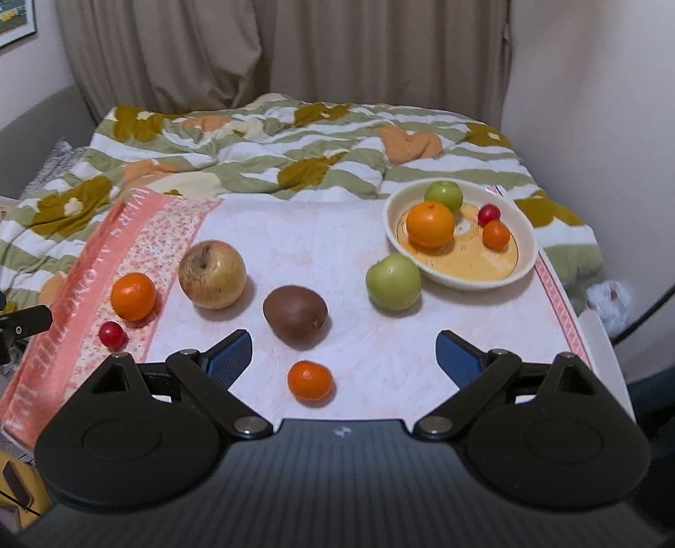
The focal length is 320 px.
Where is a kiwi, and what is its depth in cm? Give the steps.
Position in the image: (296, 312)
Opposite edges: (278, 337), (308, 289)
Size in the image = √((308 - 278)² + (337 - 289)²) = 57 px
Physical size ≈ 5.4 cm
Depth = focal length · physical size / size in the image = 320 · 5.4 / 57 = 30.3 cm
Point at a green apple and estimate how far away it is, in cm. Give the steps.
Position in the image: (395, 278)
Opposite edges: (370, 298), (419, 269)
Size in the image = √((419 - 370)² + (298 - 269)²) = 57 px
Physical size ≈ 5.5 cm
Depth = focal length · physical size / size in the image = 320 · 5.5 / 57 = 30.9 cm
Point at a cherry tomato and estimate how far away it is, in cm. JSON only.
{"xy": [111, 334], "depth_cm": 26.9}
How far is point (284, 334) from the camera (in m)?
0.279
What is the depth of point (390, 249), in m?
0.380
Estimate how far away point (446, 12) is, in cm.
101.5
